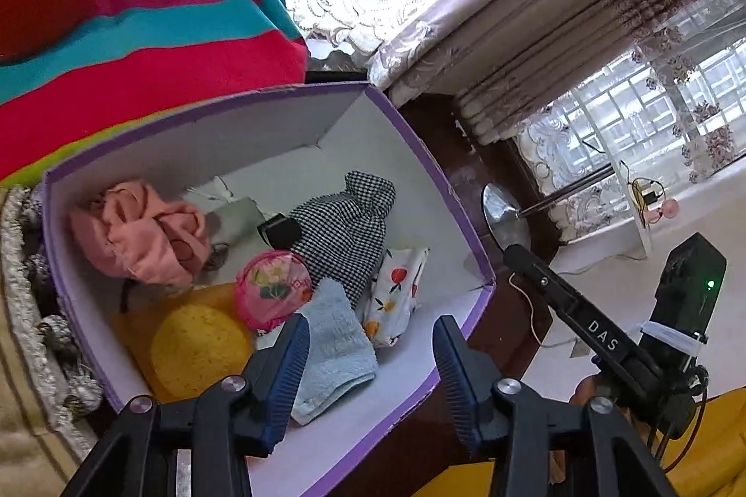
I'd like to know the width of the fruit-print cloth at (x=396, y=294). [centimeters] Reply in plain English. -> Approximately 4.7 centimeters.
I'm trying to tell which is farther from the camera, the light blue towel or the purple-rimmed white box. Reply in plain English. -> The purple-rimmed white box is further away.
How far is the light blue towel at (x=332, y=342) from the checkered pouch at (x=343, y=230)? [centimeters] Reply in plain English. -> approx 10.5 centimeters
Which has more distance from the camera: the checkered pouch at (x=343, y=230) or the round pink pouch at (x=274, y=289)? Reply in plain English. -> The checkered pouch.
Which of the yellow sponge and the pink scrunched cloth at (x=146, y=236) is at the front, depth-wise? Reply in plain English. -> That's the pink scrunched cloth.
